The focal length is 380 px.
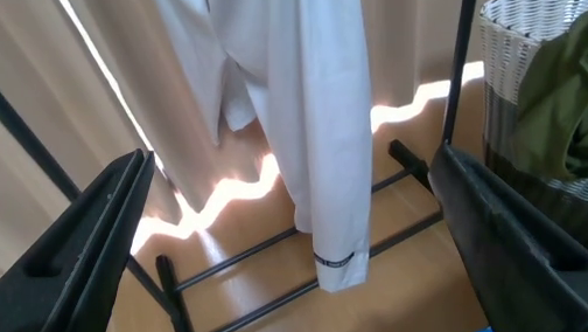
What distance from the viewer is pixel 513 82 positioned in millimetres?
738

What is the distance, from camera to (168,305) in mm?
849

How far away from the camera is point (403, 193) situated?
1.057 meters

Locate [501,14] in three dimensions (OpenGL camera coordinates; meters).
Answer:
(0.406, 0.298, -0.789)

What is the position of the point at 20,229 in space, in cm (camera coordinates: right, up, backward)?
(-65.8, -15.3, -85.5)

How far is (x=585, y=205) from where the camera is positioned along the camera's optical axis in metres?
0.772

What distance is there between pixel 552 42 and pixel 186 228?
0.907 metres

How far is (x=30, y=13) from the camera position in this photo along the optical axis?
0.608 m

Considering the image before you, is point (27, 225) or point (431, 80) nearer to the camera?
point (27, 225)

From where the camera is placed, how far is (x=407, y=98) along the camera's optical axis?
1.154 meters

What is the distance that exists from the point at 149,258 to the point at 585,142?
0.986 metres

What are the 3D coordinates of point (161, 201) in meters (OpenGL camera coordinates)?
(-0.350, -0.094, -0.977)

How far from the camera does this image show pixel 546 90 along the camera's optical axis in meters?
0.628

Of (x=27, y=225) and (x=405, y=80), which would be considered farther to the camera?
(x=405, y=80)

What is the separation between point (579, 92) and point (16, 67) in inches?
35.78

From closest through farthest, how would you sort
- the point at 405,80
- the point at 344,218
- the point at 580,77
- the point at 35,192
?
the point at 344,218 → the point at 580,77 → the point at 35,192 → the point at 405,80

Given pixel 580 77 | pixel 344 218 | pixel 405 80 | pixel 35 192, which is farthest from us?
pixel 405 80

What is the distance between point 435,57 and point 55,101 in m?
0.968

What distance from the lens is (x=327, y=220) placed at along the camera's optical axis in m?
0.444

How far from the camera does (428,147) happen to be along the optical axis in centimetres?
114.1

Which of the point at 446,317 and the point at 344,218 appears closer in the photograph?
the point at 344,218

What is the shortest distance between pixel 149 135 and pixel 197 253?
1.201 feet

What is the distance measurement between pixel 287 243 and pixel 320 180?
2.065ft
